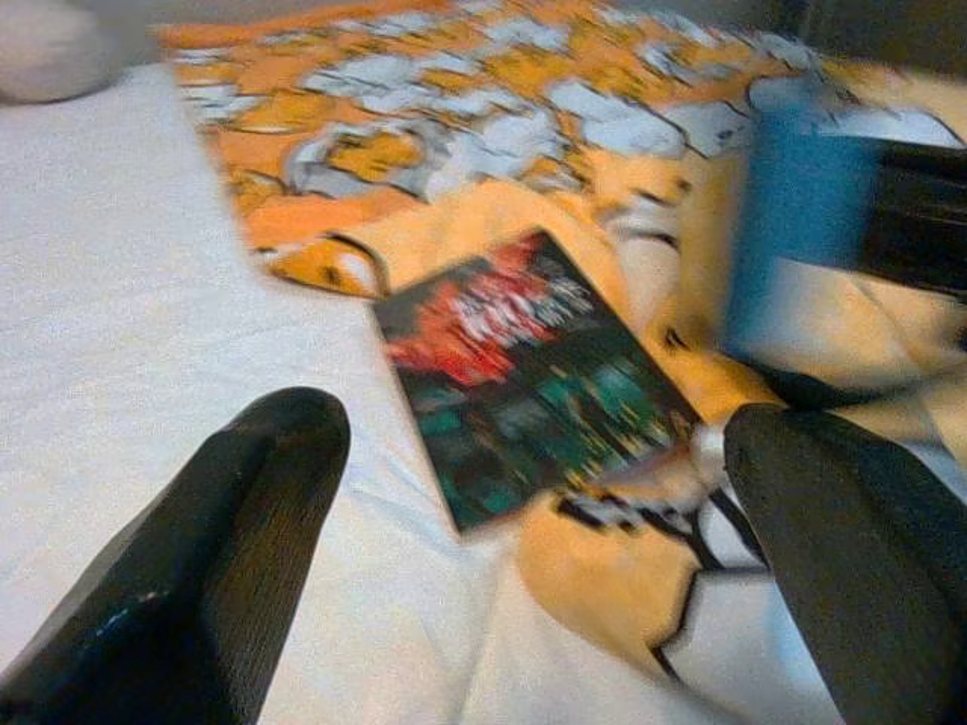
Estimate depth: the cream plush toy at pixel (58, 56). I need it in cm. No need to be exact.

Around 85 cm.

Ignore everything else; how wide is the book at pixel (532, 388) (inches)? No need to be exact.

Around 5 in.

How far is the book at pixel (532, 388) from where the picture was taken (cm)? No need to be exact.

Around 36 cm.

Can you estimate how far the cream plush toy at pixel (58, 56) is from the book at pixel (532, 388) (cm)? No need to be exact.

Around 91 cm.

